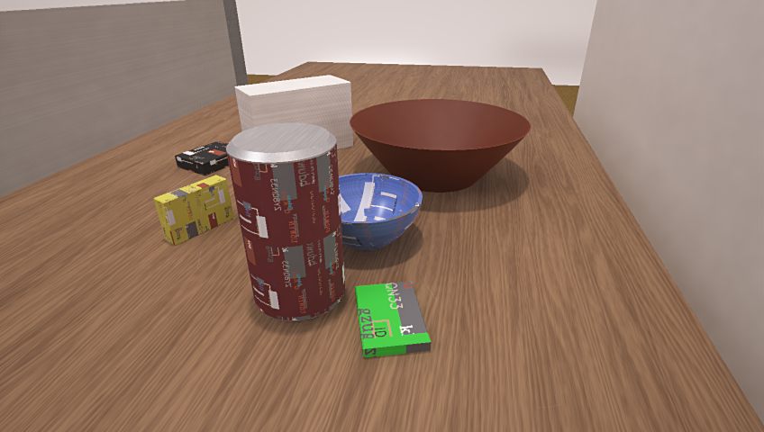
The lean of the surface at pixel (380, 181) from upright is 13°.
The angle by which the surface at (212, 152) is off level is 0°.
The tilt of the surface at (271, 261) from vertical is 0°.
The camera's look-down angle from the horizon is 28°.
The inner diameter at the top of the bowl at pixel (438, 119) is 19.8 centimeters.
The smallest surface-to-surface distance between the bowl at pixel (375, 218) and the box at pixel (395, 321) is 4.1 centimeters.
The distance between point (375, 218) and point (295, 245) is 15.6 centimeters.
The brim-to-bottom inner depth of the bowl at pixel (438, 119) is 6.1 centimeters.
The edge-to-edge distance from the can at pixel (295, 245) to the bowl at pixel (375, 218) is 1.1 centimeters.
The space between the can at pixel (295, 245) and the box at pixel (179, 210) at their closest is 10.7 centimeters.
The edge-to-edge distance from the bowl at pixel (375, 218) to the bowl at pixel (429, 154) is 2.6 centimeters.
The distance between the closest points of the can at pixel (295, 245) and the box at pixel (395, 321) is 0.7 centimeters.
